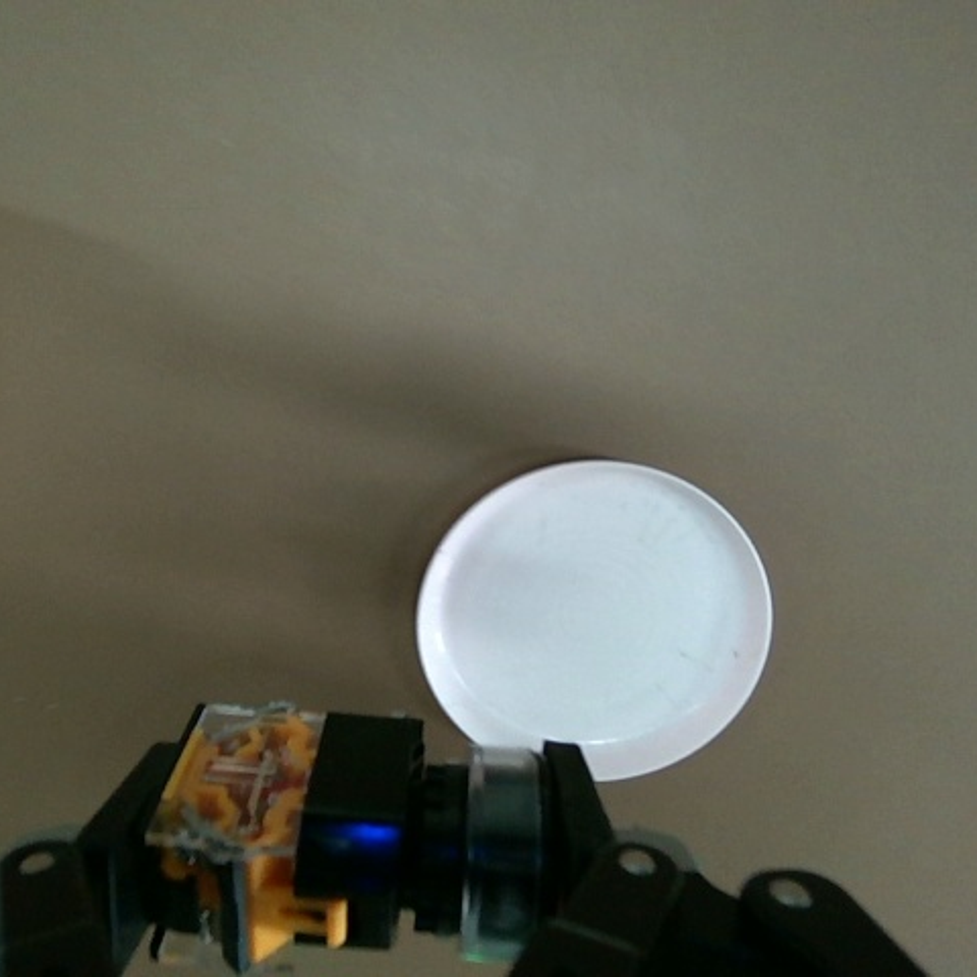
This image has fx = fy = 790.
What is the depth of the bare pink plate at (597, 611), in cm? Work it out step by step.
Physical size ≈ 18.7 cm
Opposite edges: (427, 563), (764, 666)
Size in pixels = sqrt((764 - 427)^2 + (666 - 563)^2) = 352 px
Distance from the camera = focal length * physical size / size in pixels = 790 * 18.7 / 352 = 42.0 cm
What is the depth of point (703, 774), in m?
0.456
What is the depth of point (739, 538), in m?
0.400
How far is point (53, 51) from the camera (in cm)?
38.0
